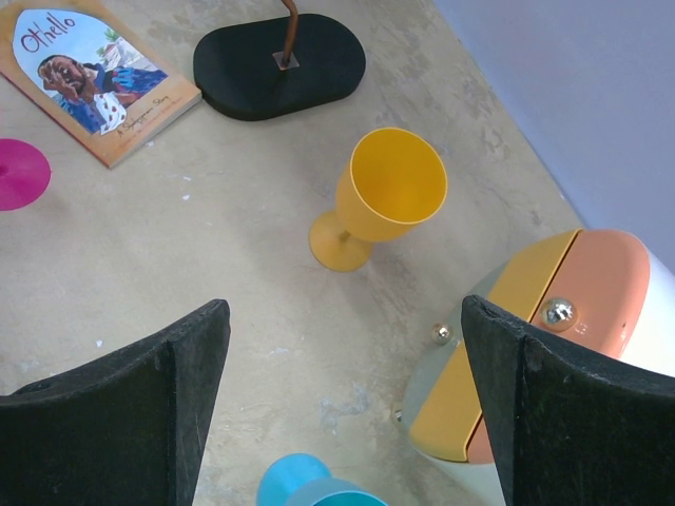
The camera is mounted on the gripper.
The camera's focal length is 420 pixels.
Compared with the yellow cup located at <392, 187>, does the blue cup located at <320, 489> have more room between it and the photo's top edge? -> yes
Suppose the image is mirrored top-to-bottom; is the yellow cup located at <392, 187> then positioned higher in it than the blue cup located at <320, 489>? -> no
